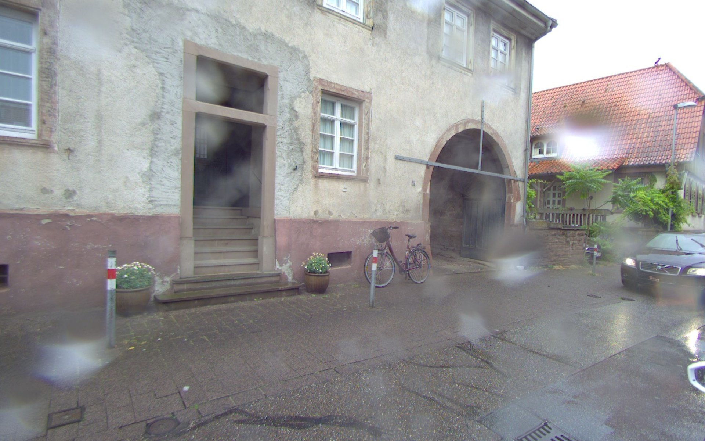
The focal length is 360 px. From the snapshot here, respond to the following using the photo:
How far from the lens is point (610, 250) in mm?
15056

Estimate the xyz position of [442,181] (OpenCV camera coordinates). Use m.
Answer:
(3.14, -1.43, 12.94)

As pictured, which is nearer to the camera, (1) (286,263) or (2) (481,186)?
(1) (286,263)

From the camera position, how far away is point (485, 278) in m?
8.58

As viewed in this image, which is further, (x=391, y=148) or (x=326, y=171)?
(x=391, y=148)

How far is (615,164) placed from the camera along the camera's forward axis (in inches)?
688

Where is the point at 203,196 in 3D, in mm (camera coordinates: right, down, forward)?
(-3056, -527, 7284)

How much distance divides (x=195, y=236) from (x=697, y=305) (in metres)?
9.77

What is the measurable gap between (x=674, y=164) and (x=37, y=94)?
69.8 ft

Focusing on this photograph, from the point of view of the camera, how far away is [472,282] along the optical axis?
25.6ft

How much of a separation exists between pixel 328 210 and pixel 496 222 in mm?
6465

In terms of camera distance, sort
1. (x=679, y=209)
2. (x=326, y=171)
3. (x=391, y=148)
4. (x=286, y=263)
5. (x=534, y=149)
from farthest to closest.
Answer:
(x=534, y=149), (x=679, y=209), (x=391, y=148), (x=326, y=171), (x=286, y=263)

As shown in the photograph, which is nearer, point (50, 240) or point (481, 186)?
point (50, 240)

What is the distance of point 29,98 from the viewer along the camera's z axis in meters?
4.39

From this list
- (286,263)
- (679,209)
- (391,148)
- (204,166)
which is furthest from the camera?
(679,209)

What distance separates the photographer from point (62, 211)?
447 cm

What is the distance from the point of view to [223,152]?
7.47 meters

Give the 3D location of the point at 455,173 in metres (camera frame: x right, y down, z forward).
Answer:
(3.41, -1.64, 12.32)

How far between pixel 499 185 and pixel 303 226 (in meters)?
7.13

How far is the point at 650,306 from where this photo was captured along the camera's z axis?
8.16m

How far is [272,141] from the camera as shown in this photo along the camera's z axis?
616 cm

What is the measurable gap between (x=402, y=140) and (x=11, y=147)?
252 inches

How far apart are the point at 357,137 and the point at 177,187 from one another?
3574mm
